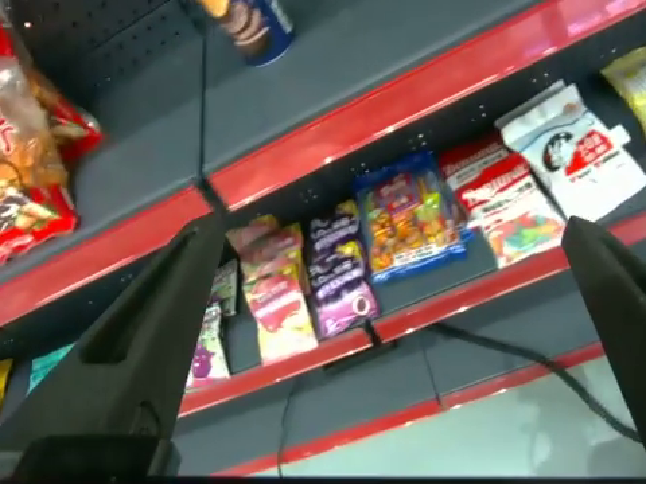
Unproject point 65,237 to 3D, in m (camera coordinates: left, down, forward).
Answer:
(0.277, -0.005, 0.509)

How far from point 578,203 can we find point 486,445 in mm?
614

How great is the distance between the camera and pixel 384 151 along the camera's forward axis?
83.3 cm

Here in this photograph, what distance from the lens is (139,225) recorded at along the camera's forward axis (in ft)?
1.541

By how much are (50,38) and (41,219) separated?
10.77 inches

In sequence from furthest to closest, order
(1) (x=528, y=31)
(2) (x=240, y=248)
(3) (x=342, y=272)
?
(2) (x=240, y=248) > (3) (x=342, y=272) > (1) (x=528, y=31)

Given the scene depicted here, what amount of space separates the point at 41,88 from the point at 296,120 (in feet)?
1.160

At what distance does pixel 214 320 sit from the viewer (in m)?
0.865

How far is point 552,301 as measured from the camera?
3.218ft

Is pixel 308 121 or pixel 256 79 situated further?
pixel 256 79

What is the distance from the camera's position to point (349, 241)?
0.827 metres

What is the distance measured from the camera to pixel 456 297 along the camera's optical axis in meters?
0.699

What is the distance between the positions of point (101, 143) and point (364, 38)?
0.369 m

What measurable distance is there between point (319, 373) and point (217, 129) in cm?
83.6

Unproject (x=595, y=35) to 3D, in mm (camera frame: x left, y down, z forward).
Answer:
(-459, -349, 718)

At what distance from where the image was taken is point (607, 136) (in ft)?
2.165

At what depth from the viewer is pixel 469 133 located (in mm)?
828

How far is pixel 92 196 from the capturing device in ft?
1.739

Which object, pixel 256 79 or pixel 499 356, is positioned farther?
pixel 499 356

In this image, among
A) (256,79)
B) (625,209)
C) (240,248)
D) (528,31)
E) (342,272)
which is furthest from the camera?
(240,248)

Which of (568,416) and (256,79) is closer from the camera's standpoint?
(256,79)

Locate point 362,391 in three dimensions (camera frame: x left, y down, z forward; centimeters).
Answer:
(-9.9, 37.2, 109.1)

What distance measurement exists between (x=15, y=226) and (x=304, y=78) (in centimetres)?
35.6
